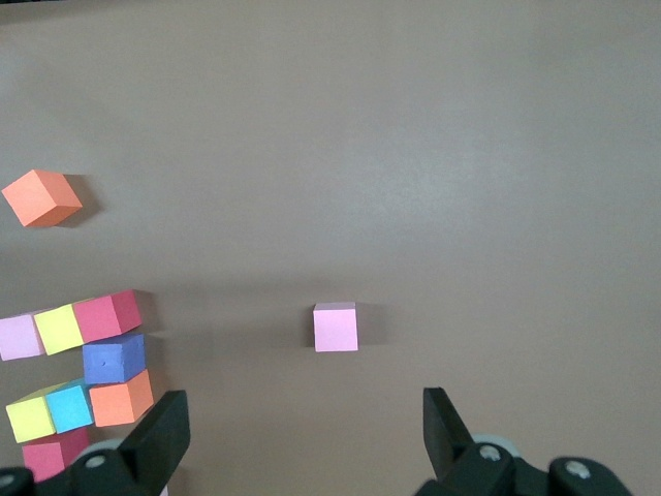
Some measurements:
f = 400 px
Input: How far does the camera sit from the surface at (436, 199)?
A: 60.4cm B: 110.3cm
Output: A
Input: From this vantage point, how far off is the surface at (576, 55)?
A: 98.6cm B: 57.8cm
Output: B
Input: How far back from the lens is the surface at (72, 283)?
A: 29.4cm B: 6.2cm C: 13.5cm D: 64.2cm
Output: D
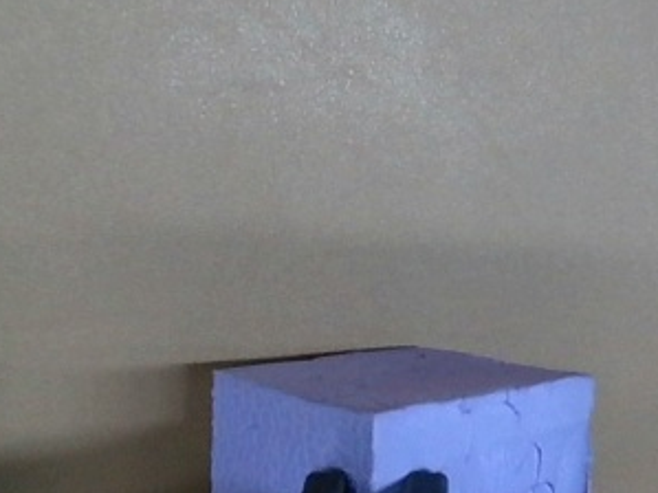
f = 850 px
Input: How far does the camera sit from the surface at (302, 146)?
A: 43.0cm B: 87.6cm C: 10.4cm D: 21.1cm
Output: D
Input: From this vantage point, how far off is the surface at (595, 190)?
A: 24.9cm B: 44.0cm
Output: A
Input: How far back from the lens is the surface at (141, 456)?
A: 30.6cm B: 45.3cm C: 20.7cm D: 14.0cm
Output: C
